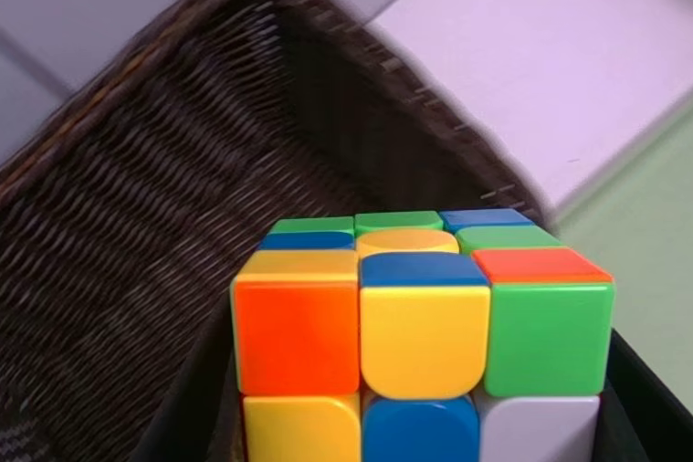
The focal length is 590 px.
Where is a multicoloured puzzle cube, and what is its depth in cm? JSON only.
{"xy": [421, 317], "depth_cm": 9.4}
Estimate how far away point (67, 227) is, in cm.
28.2
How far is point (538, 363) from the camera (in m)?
0.10
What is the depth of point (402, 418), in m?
0.10
